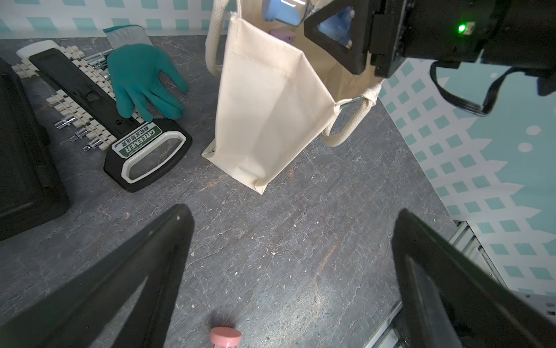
1. Looking at this photo, is the spot at [84, 149] or the spot at [374, 161] farther from where the picture was taken?
A: the spot at [374, 161]
B: the spot at [84, 149]
A
2. the depth at the spot at [465, 261]?
A: 6.2 cm
B: 8.9 cm
A
3. Checking: how far is the spot at [84, 149] from the spot at [312, 238]?
A: 42.9 cm
B: 22.4 cm
C: 82.1 cm
D: 157.1 cm
A
4. Please tell me the depth of the spot at [312, 238] as seen from the camera.
A: 71.0 cm
B: 39.4 cm
B
5. Measure the spot at [123, 172] to the spot at [374, 161], straight line.
A: 12.3 cm
B: 25.8 cm
C: 113.0 cm
D: 54.0 cm
D
6. which is deeper the spot at [323, 99] or the spot at [395, 83]
A: the spot at [395, 83]
B: the spot at [323, 99]
A
7. depth of the spot at [123, 172]
A: 11.6 cm
B: 45.3 cm
C: 28.8 cm
D: 18.3 cm
C
